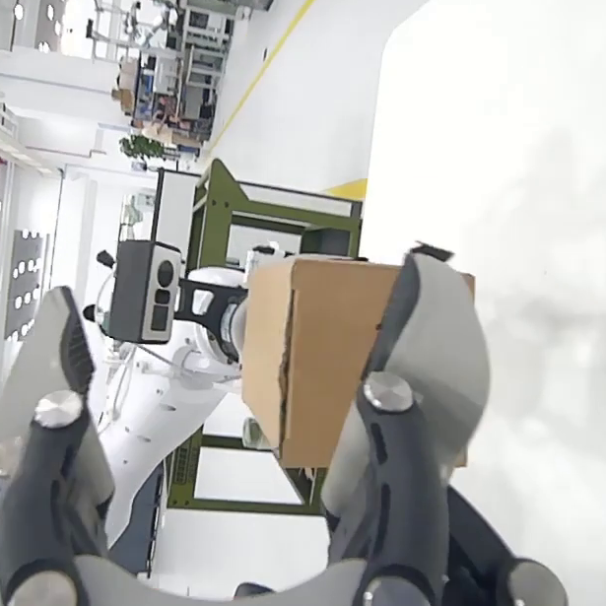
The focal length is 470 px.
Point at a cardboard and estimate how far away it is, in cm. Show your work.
Location: (314, 313)
Opposite edges: (298, 467), (326, 257)
Size in pixels = sqrt((326 - 298)^2 + (467 - 257)^2) = 212 px
Actual size ≈ 9.3 cm
Depth = focal length * actual size / size in pixels = 470 * 9.3 / 212 = 20.6 cm
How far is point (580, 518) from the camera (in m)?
0.284
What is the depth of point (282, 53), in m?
3.240
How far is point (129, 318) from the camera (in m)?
0.299
